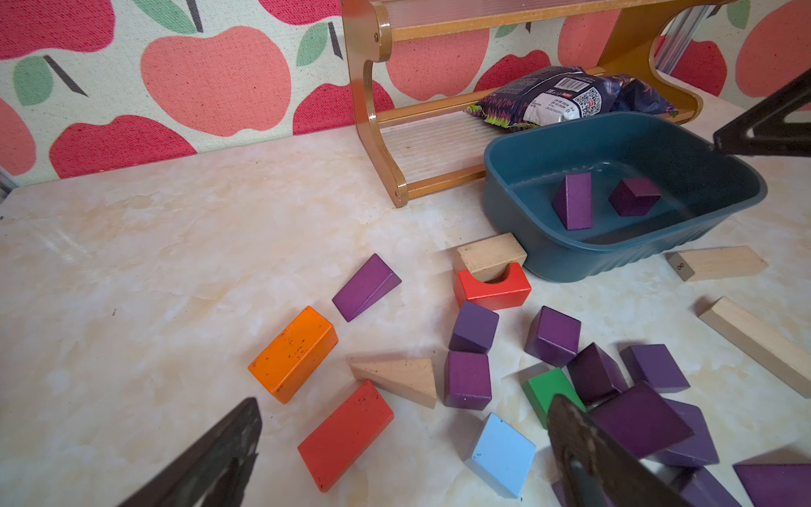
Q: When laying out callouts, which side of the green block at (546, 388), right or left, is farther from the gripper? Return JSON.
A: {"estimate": "right"}
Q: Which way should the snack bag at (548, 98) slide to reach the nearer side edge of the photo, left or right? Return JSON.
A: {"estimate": "right"}
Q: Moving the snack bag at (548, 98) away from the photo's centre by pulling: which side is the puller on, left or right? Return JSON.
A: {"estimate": "right"}
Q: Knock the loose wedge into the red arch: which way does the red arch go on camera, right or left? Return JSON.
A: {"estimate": "right"}
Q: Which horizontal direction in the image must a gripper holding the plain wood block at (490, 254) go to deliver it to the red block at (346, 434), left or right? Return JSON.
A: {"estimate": "left"}
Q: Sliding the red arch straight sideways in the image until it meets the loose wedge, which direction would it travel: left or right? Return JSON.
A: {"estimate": "left"}
